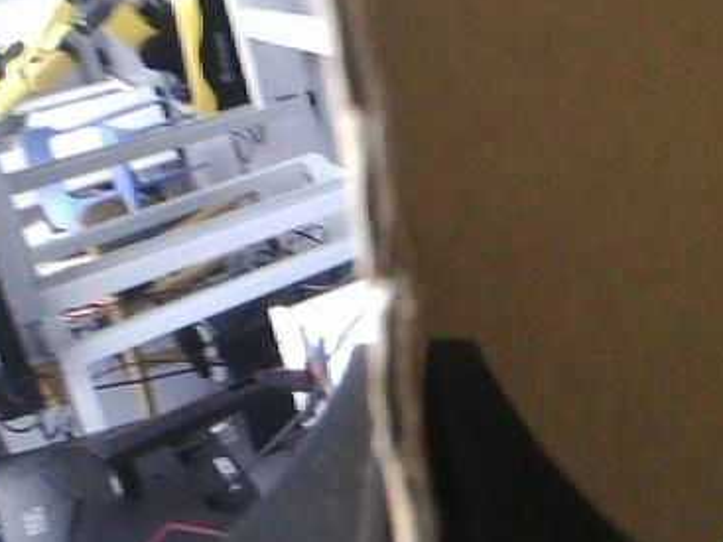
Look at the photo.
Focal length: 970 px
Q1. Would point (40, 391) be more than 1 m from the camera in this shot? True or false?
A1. True

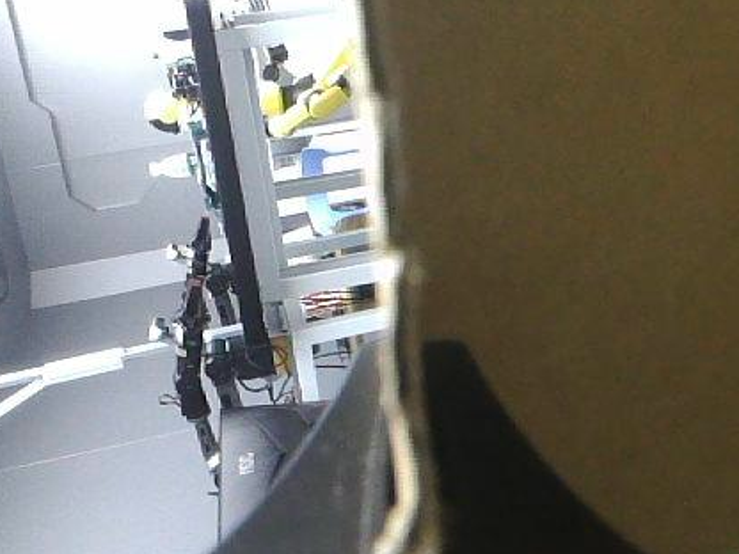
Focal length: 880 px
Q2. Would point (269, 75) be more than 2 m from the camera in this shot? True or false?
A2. True

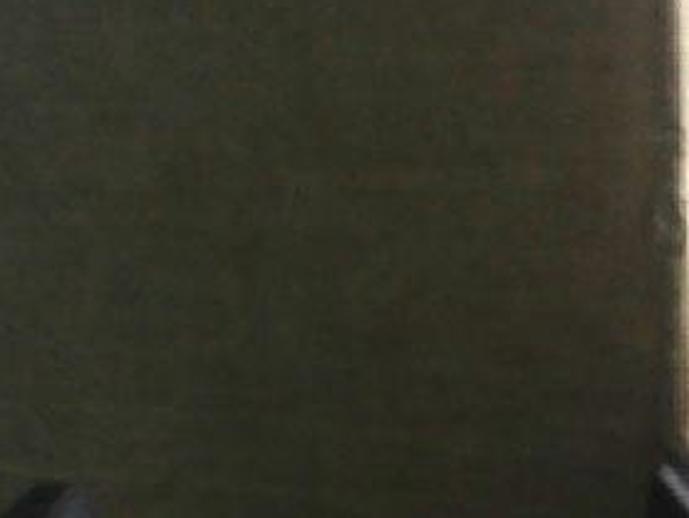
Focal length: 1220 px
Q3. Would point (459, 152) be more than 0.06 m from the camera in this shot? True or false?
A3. True

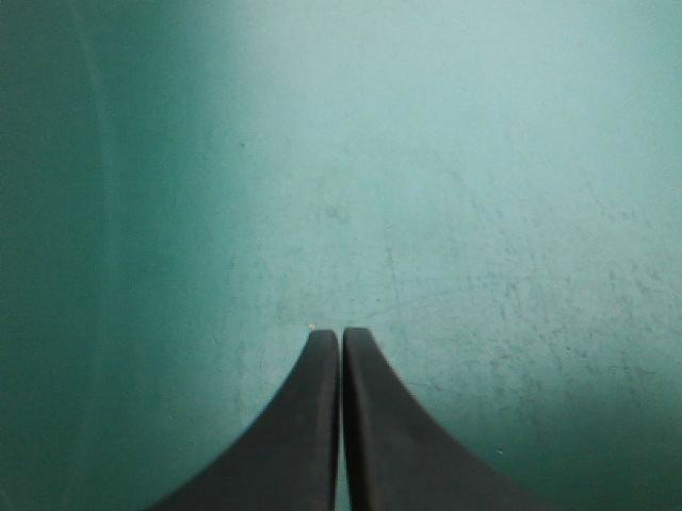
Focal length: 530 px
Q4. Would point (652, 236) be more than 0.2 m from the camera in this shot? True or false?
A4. True

